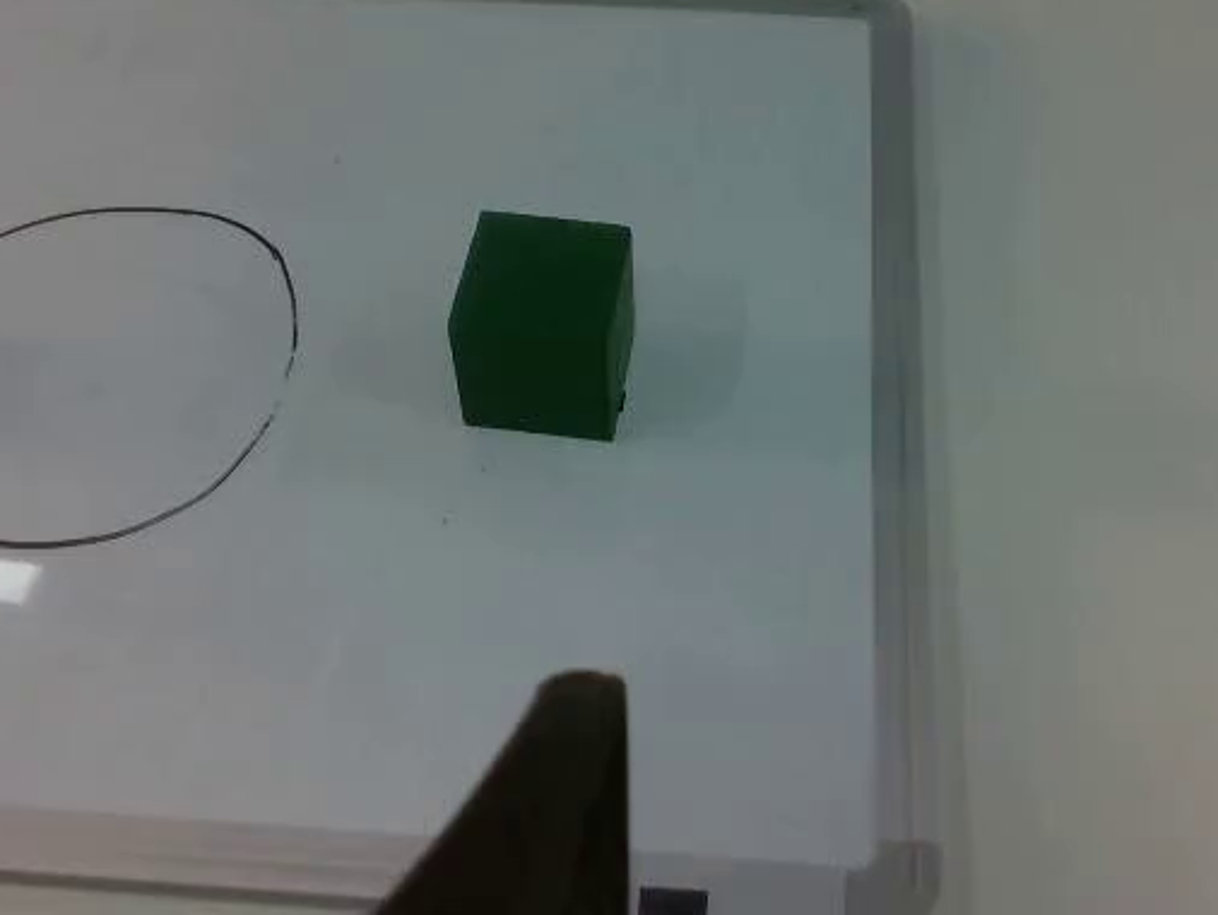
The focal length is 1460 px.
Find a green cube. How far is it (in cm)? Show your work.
Pixel: (542, 326)
Endpoints: (530, 431), (552, 218)
Span in the image = sqrt((552 - 530)^2 + (431 - 218)^2) = 214 px
Physical span: about 6.8 cm
Distance from the camera = focal length * physical span / span in the image = 1460 * 6.8 / 214 = 46.4 cm
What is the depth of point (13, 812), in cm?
39.5
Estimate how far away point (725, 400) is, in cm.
48.0
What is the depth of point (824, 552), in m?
0.44
